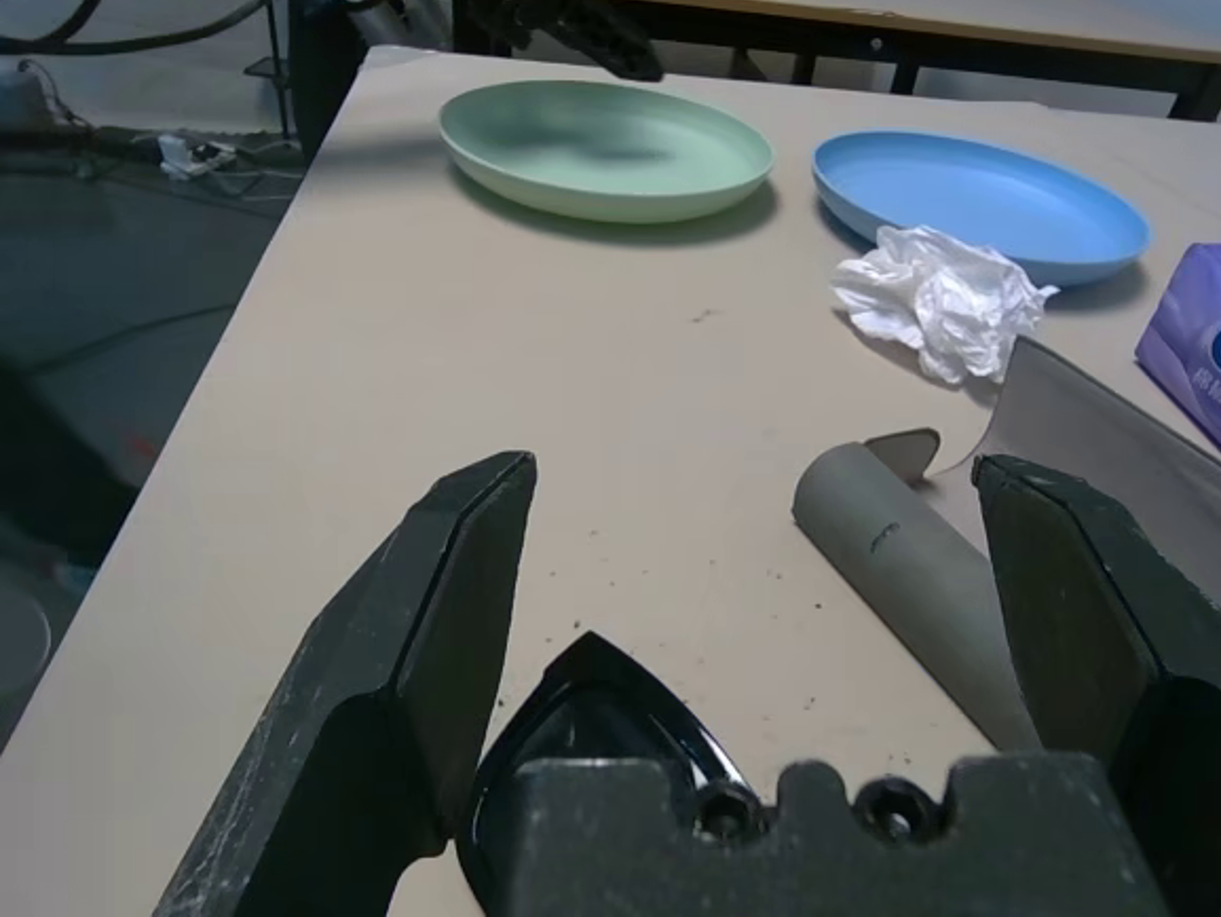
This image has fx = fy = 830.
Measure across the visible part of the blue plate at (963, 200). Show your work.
Real size ≈ 18.6 cm
Opposite edges: (815, 162), (1146, 249)
Apparent size = sqrt((1146 - 815)^2 + (249 - 162)^2) = 342 px
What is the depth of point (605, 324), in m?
0.34
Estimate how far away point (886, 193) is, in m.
0.49
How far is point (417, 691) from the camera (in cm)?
8.0
